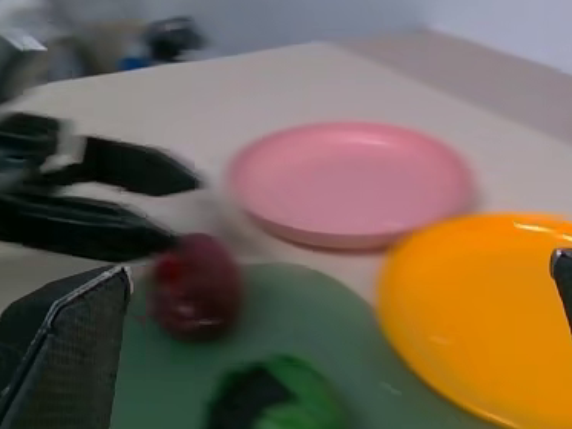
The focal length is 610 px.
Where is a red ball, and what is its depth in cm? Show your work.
Location: (197, 285)
Endpoints: (152, 287), (241, 287)
Size in pixels = 241 - 152 = 89 px
Physical size: about 4.8 cm
Depth = focal length * physical size / size in pixels = 610 * 4.8 / 89 = 32.9 cm
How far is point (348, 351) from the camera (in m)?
0.332
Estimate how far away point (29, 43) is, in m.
0.272
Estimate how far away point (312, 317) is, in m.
0.357
